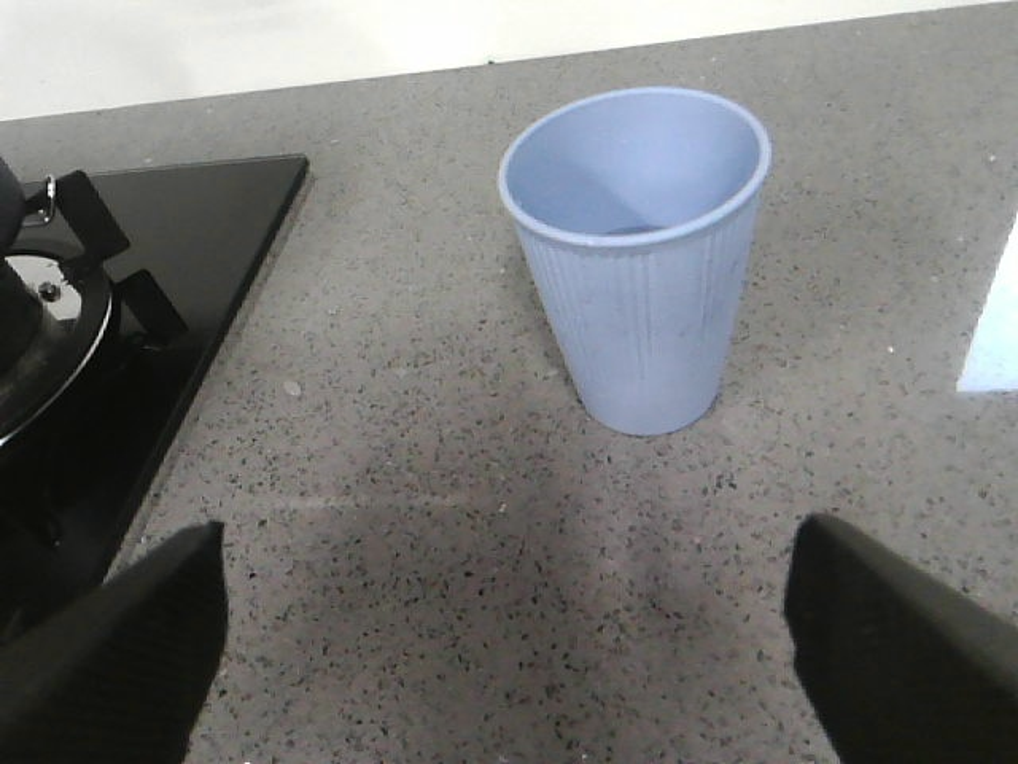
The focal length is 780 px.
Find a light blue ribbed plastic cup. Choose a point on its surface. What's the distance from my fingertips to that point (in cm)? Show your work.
Where the fingertips would meet: at (519, 577), depth ≈ 11.7 cm
Light blue ribbed plastic cup: at (630, 190), depth ≈ 28.2 cm
Forward = object depth - fingertip depth = 28.2 - 11.7 = 16.5 cm
Right of the fingertips ≈ 4.1 cm
Down from the fingertips ≈ -9.5 cm
Straight-line distance = √(forward² + right² + down²) = √(16.5² + 4.1² + (-9.5)²) = 19.5 cm
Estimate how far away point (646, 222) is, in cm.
29.1
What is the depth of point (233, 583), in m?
0.29
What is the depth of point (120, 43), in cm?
55.5
